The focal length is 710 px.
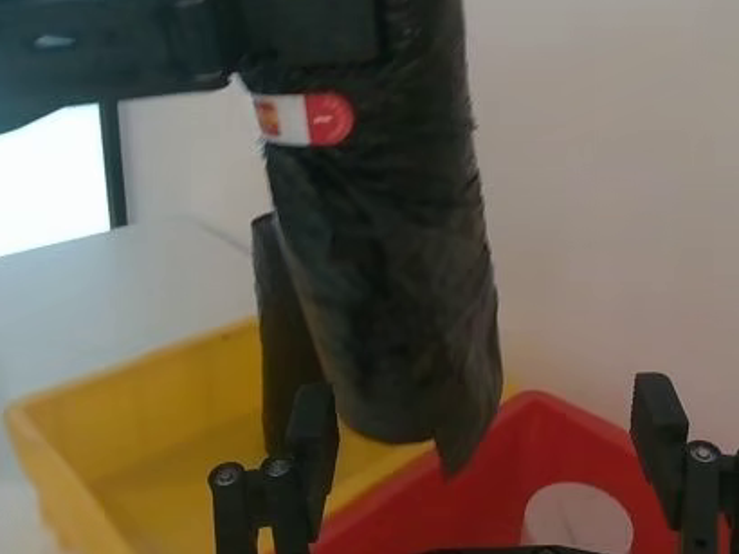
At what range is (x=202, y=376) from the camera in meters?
0.486

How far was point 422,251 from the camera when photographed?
15.5cm

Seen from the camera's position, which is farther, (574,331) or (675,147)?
(574,331)

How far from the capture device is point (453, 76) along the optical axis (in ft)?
0.462

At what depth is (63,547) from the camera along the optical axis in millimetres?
411

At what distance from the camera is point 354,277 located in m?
0.158

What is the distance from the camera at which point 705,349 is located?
39.1 cm

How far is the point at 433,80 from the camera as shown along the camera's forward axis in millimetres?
138

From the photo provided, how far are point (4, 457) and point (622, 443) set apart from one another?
38.3 cm

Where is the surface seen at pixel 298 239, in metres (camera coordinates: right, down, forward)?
(-0.015, -0.009, 0.159)

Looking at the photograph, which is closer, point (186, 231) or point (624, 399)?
point (624, 399)

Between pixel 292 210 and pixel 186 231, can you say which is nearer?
pixel 292 210

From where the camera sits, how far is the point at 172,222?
0.810 m

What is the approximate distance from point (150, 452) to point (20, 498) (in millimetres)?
74

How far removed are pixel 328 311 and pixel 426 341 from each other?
0.024 m

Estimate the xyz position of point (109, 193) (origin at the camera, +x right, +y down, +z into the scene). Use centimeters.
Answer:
(-31.9, -10.4, 90.9)

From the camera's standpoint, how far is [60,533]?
0.404 m

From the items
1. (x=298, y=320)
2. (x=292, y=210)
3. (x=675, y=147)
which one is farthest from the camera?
(x=298, y=320)

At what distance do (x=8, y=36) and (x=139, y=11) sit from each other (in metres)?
0.022

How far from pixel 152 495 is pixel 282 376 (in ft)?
0.352

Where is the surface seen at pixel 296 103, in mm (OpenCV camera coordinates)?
(-14, -34, 139)

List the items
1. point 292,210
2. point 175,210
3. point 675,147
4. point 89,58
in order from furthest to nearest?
point 175,210, point 675,147, point 292,210, point 89,58

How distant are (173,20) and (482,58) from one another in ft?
1.198
